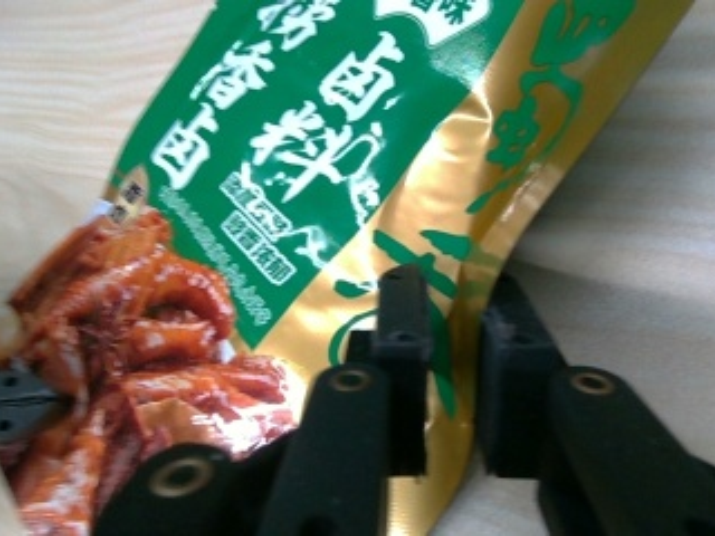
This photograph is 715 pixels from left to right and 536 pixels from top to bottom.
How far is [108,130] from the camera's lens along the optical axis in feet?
0.64

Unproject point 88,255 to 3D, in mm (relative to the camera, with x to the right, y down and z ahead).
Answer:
(-89, -4, 167)

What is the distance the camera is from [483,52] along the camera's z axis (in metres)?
0.09

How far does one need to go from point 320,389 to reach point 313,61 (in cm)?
8.2

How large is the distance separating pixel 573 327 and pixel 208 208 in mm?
95

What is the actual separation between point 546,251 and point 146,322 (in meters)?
0.11

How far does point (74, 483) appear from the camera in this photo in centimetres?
14.6

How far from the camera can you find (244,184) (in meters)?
0.12

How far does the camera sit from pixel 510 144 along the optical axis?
0.09 m

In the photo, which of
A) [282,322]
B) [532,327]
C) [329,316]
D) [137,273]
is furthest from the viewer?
[137,273]

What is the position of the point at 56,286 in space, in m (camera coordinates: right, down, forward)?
(-0.102, 0.006, 0.173)

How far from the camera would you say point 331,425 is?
0.06 meters

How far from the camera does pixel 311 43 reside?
0.12 m

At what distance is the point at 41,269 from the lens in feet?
0.60

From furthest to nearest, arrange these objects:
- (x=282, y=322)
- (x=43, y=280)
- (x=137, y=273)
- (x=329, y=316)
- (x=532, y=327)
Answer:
(x=43, y=280) > (x=137, y=273) > (x=282, y=322) > (x=329, y=316) > (x=532, y=327)

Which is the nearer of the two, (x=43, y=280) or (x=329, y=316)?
(x=329, y=316)

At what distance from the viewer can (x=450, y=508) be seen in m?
0.09

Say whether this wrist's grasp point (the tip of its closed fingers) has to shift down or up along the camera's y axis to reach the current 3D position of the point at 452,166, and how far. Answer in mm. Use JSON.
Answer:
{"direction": "up", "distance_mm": 26}

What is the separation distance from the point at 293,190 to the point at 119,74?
0.440 ft

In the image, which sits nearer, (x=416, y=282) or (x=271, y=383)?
(x=416, y=282)

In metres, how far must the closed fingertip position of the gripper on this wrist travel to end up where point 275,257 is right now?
0.04

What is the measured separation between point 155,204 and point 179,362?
0.164 ft

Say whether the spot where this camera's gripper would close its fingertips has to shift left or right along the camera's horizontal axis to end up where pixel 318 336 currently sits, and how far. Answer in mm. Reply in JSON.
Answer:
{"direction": "left", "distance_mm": 26}

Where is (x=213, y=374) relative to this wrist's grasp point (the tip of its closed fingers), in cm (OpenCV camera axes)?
(-5.5, 2.1, 1.8)

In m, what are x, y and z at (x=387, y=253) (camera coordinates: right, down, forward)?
(0.006, -0.003, 0.094)

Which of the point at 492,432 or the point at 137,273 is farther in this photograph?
the point at 137,273

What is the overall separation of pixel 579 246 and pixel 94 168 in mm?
177
